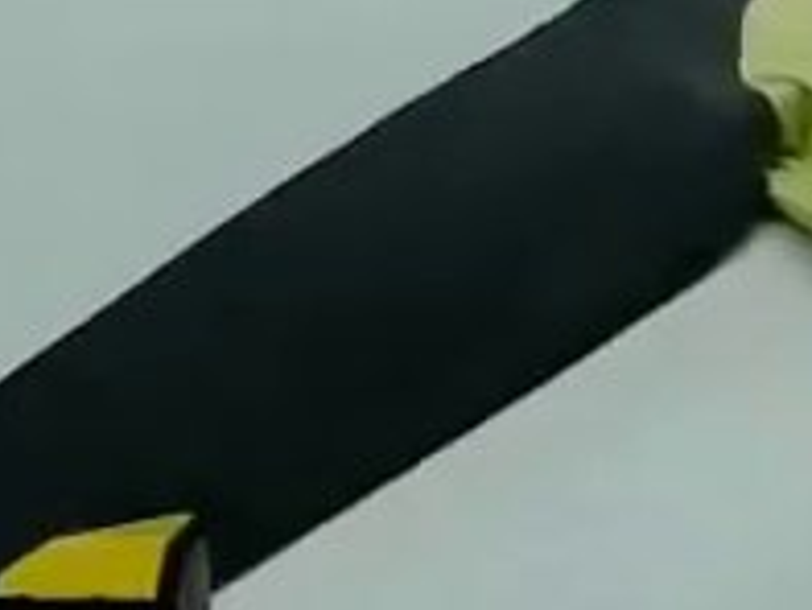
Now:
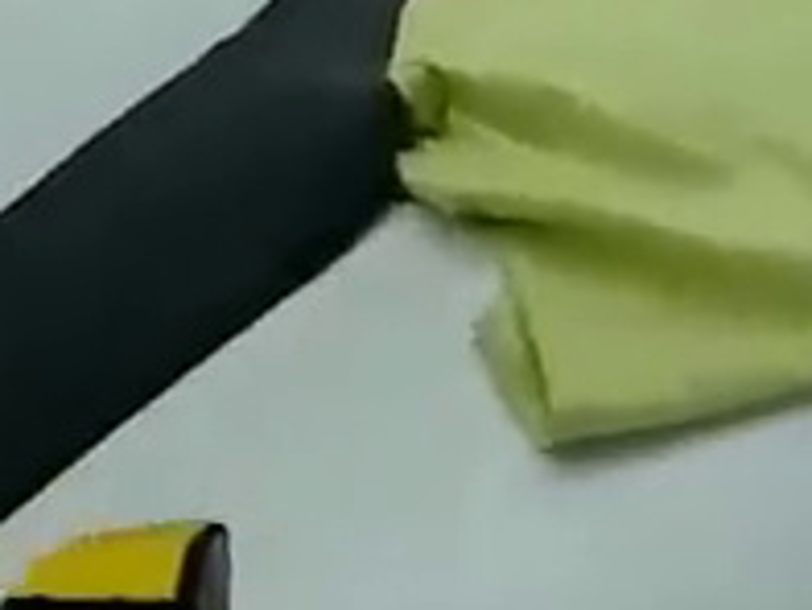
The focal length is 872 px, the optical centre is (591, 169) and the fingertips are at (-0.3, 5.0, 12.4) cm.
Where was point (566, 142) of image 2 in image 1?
out of view
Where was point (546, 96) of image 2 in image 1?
out of view
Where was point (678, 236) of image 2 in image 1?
out of view
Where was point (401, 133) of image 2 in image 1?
[770, 150]
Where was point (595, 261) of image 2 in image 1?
out of view
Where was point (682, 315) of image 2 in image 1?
out of view
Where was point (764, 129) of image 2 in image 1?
out of view
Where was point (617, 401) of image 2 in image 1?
out of view
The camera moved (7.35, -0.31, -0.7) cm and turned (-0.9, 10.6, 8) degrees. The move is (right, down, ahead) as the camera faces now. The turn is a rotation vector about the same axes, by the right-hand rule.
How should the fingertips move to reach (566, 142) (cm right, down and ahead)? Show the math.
In image 1: out of view, so can't triangulate
Depth by eye ~ 30.8 cm
Right of the camera = (x - centre x) * depth / focal length = (566 - 591) * 30.8 / 872 = -0.9 cm
Down from the camera = (y - centre y) * depth / focal length = (142 - 169) * 30.8 / 872 = -1.0 cm
From the fingertips = (right, down, depth) - fingertips = (-0.9, -1.0, 30.8) - (-0.3, 5.0, 12.4) = (-0.6, -6.0, 18.4) cm
If I closed now, would that point be between the fingertips? no
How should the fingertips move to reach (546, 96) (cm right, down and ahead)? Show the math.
In image 1: out of view, so can't triangulate
Depth by eye ~ 31.6 cm
Right of the camera = (x - centre x) * depth / focal length = (546 - 591) * 31.6 / 872 = -1.6 cm
Down from the camera = (y - centre y) * depth / focal length = (96 - 169) * 31.6 / 872 = -2.6 cm
From the fingertips = (right, down, depth) - fingertips = (-1.6, -2.6, 31.6) - (-0.3, 5.0, 12.4) = (-1.3, -7.6, 19.2) cm
If I closed now, would that point be between the fingertips? no
